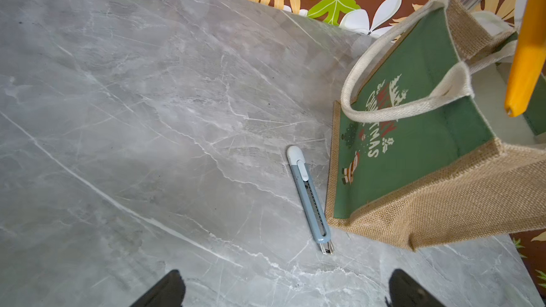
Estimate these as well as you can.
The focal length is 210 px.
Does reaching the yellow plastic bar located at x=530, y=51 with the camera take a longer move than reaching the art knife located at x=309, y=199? no
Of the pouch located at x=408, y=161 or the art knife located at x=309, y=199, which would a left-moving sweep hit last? the art knife
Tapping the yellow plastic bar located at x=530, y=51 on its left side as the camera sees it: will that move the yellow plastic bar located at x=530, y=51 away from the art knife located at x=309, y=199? yes
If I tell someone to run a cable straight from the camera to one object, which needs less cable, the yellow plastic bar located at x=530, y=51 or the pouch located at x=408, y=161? the yellow plastic bar
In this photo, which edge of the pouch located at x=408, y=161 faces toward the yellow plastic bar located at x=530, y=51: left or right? right
